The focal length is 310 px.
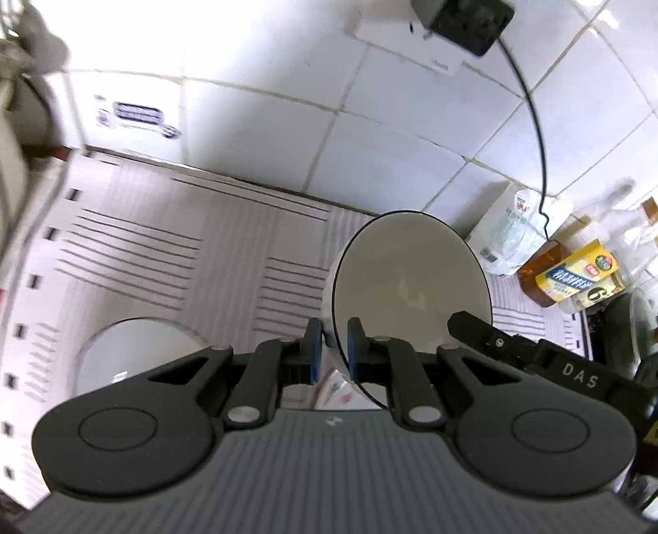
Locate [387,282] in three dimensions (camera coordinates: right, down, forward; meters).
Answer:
(0.038, 0.010, 0.197)

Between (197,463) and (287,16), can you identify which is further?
(287,16)

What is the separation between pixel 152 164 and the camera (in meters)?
0.303

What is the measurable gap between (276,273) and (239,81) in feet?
0.627

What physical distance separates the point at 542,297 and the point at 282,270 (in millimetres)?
408

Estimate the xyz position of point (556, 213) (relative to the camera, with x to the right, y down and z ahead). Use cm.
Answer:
(30.8, -7.0, 33.0)

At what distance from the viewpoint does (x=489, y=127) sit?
0.250 metres

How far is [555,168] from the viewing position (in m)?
0.277

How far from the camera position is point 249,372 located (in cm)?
7.9

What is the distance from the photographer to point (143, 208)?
11.12 inches

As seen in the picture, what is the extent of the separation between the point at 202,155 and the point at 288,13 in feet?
0.591

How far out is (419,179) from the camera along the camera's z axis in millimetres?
323

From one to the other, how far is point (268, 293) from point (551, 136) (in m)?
0.344

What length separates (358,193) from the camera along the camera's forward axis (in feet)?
1.143

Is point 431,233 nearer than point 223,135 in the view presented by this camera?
Yes

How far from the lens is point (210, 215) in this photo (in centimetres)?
31.2

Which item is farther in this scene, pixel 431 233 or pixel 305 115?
pixel 305 115

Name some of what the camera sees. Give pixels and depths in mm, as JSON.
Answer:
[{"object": "white bowl", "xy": [411, 283], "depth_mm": 199}, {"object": "striped counter mat", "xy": [163, 245], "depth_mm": 278}]
